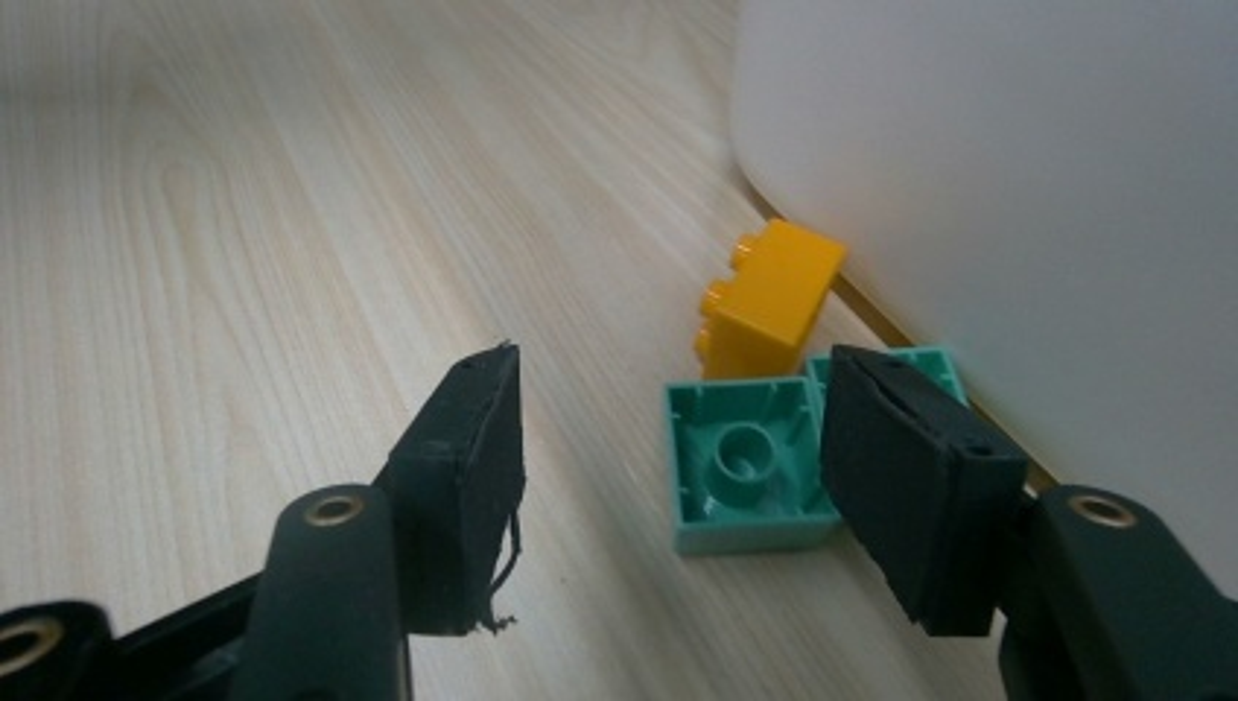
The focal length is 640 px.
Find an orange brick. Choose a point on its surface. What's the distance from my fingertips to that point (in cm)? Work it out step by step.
Where the fingertips would meet: pixel (667, 387), depth ≈ 11.2 cm
Orange brick: pixel (766, 296), depth ≈ 13.7 cm
Forward = object depth − fingertip depth = 13.7 − 11.2 = 2.5 cm
Right of the fingertips ≈ 2.3 cm
Down from the fingertips ≈ -1.8 cm
Distance = √(forward² + right² + down²) = √(2.5² + 2.3² + (-1.8)²) = 3.8 cm
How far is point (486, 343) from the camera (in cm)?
17.0
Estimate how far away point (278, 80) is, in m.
0.233
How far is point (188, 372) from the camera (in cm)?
16.7
